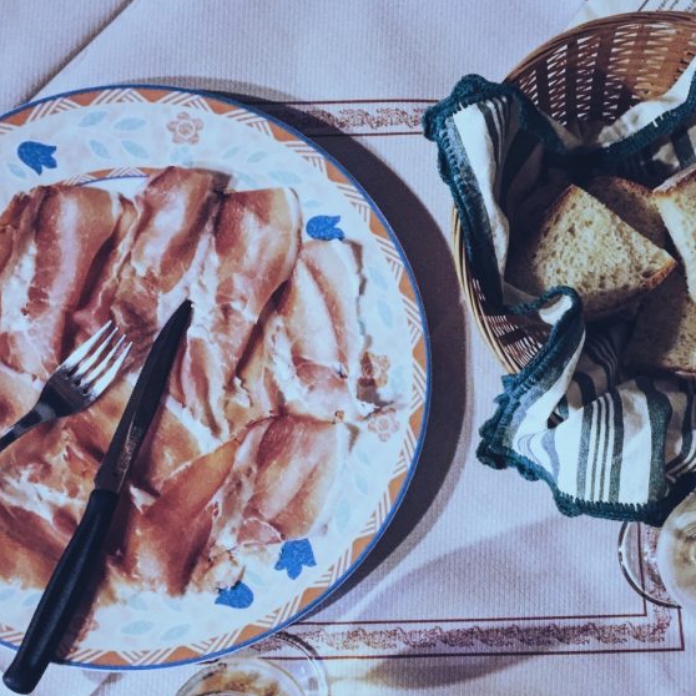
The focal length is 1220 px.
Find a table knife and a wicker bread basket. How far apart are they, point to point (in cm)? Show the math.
Table knife: at (97, 513), depth ≈ 59.8 cm
Wicker bread basket: at (575, 101), depth ≈ 59.9 cm
Difference across the image ≈ 31.0 cm
Depth difference = 59.9 - 59.8 = 0.1 cm
Straight-line distance = sqrt(difference across the image^2 + depth difference^2) = sqrt(31.0^2 + 0.1^2) = 31.0 cm
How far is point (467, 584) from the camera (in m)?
0.624
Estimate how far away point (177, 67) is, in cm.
64.0
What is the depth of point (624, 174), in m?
0.609
